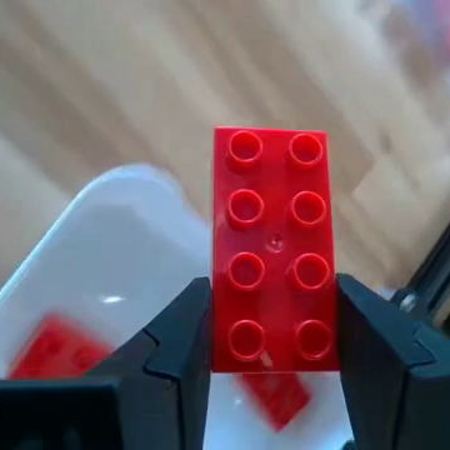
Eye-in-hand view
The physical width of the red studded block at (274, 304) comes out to 3 cm.
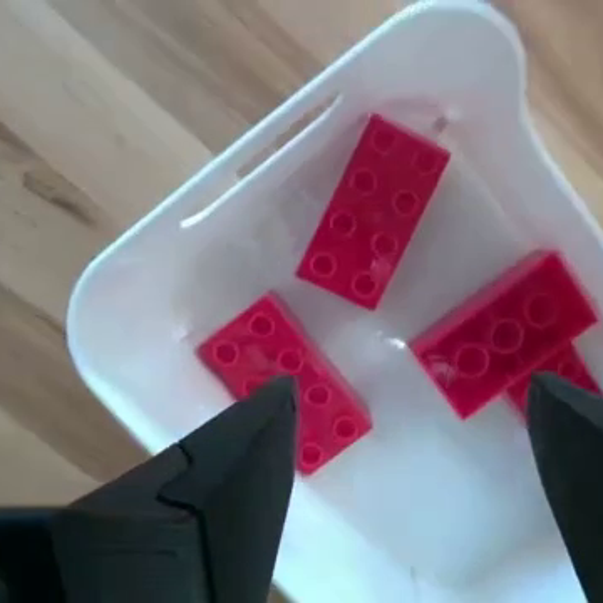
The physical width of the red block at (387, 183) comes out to 3 cm.
